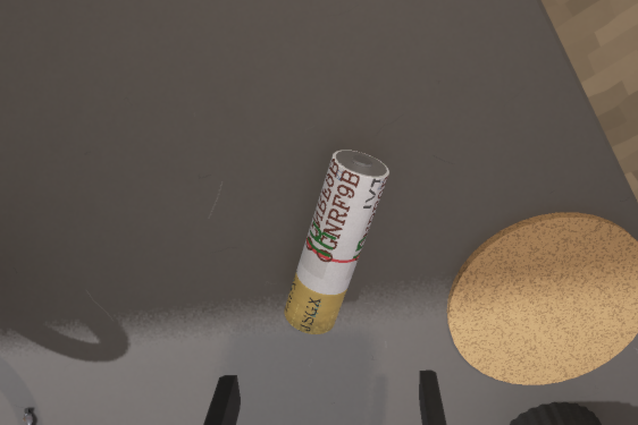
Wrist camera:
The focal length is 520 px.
Q: what sideways move puts the gripper in line with the point at (317, 169)?
A: Left by 0.3in
Q: What forward distance along the tool axis separates the fingertips from the battery?
A: Roughly 2.3in
Q: Horizontal alignment with the coaster at (551, 298) requires moving which way, left or right?
A: Right
Q: What's the approach-axis offset to the coaster at (551, 298) from the fingertips?
A: Roughly 3.1in
Q: Which way should the end effector shift to line up with the point at (241, 109), left or right?
A: Left
Q: How far must the jaws travel forward to reach the level of the point at (241, 109)?
A: Roughly 3.0in
